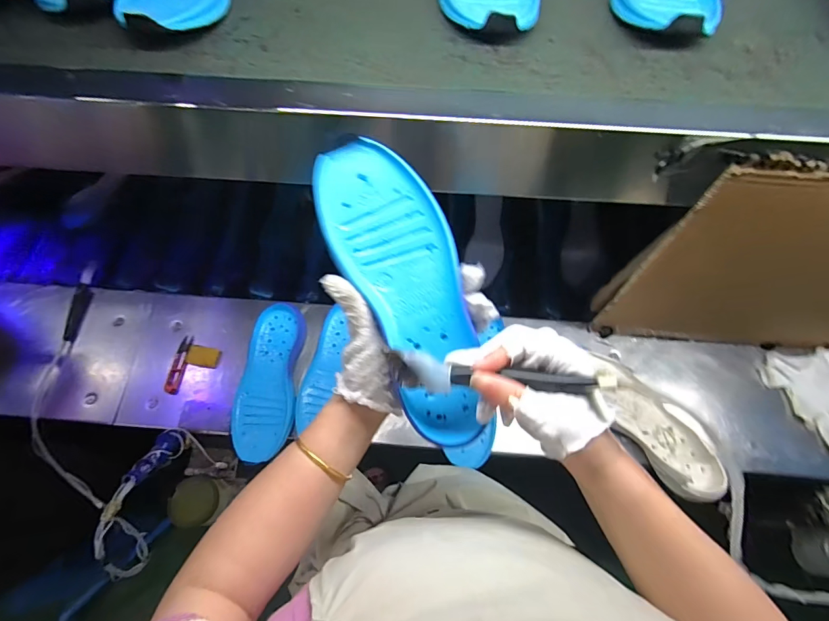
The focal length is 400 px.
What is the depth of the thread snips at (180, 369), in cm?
69.4
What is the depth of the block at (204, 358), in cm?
69.9
